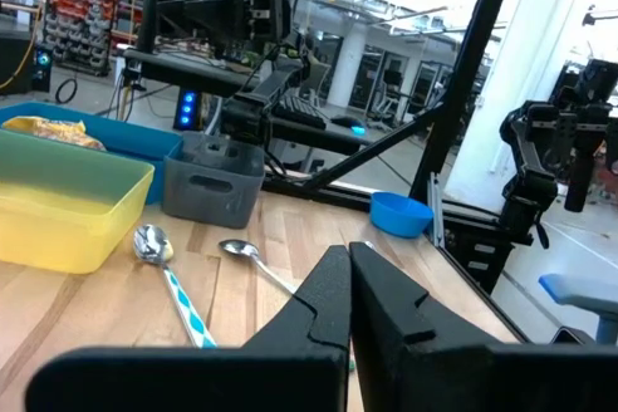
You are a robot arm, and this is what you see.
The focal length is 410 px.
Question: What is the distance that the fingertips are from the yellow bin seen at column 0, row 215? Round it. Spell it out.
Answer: Thirty-seven centimetres.

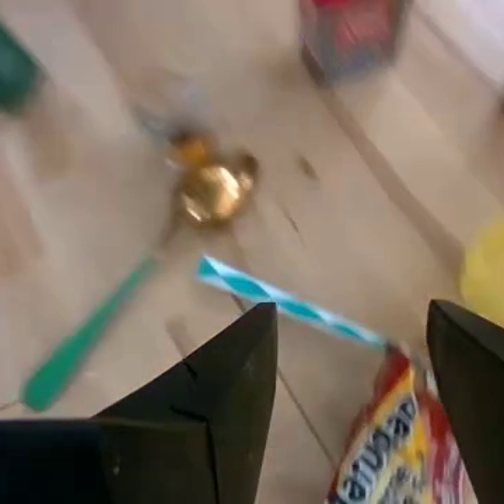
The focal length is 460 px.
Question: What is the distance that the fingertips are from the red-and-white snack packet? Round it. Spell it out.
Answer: Twelve centimetres.

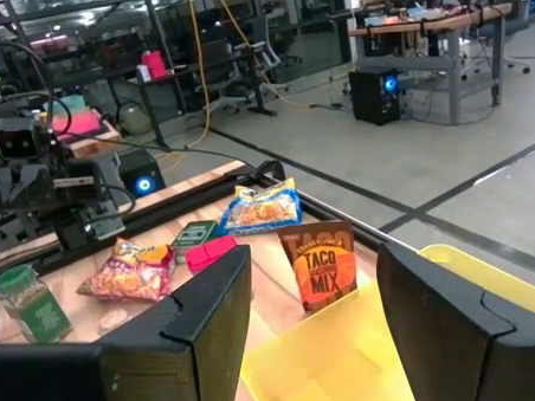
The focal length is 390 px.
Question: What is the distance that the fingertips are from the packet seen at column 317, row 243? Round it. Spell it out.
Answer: Thirty centimetres.

